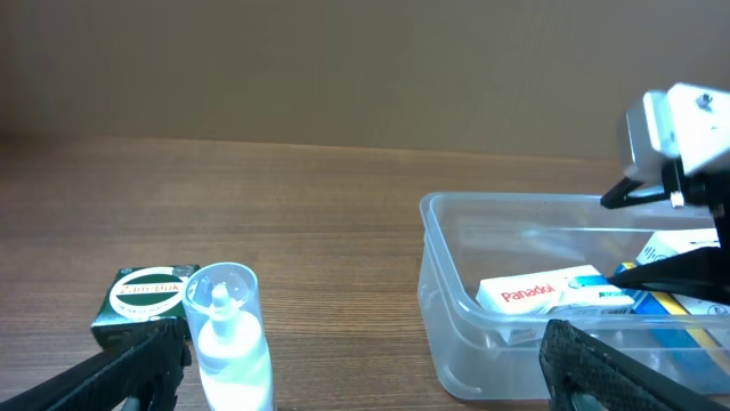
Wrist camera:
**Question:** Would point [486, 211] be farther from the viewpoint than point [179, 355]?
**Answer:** Yes

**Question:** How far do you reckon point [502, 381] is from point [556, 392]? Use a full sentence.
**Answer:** The distance separating point [502, 381] and point [556, 392] is roughly 18.8 cm.

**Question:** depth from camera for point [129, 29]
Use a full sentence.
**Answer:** From the lens, point [129, 29] is about 50.4 cm away.

